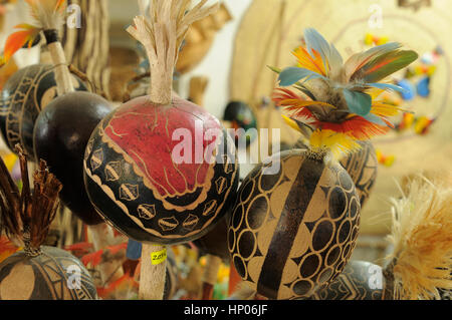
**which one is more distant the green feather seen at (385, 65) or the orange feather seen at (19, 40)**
The orange feather.

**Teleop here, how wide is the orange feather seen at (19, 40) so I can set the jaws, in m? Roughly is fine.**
About 0.02 metres.

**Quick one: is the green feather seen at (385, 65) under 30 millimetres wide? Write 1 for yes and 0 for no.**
1

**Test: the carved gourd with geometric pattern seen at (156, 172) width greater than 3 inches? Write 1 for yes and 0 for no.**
1

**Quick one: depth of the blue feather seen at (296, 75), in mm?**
About 388 millimetres.

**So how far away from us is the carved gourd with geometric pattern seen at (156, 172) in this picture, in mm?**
About 403 millimetres.

